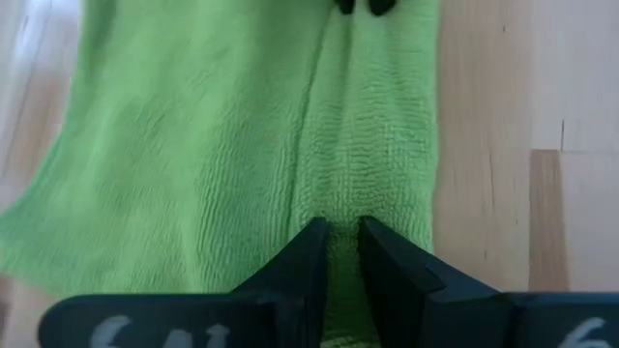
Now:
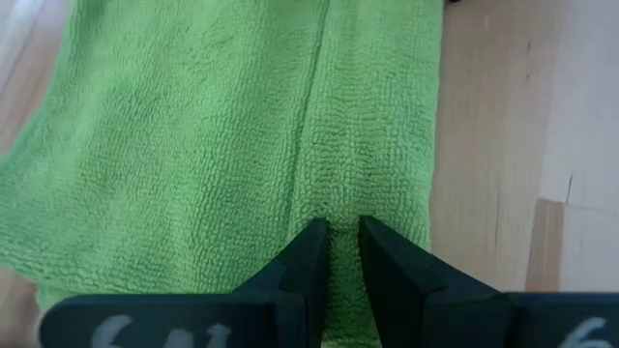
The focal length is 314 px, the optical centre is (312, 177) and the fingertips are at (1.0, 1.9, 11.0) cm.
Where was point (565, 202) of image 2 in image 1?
[560, 149]
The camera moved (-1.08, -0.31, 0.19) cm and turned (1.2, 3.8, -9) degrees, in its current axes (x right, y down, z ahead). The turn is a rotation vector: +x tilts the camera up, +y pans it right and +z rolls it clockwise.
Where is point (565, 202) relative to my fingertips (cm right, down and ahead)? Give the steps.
Same point in image 1: (560, 149)
Lens distortion: small
Corrected for the turn = (560, 149) rotated by (-1.2, -3.8, 9) degrees = (529, 192)
Parallax in x = 529 − 565 = -36 px
Pixels from centre = 529 − 312 = 217 px
Depth = (focal length × move right − pixels from centre × move ahead) / parallax = (314 × (-1.08) − 217 × 0.19) / (-36) = (-339.12 − 41.23) / (-36) = -380.35 / (-36) = 10.6 cm
Right of the camera ≈ 8.7 cm
Down from the camera ≈ 0.9 cm
Offset = (right, down, depth) − fingertips = (8.7, 0.9, 10.6) − (1.0, 1.9, 11.0) = (7.7, -1.0, -0.4) cm
Would the fingertips close on that exact spot? no
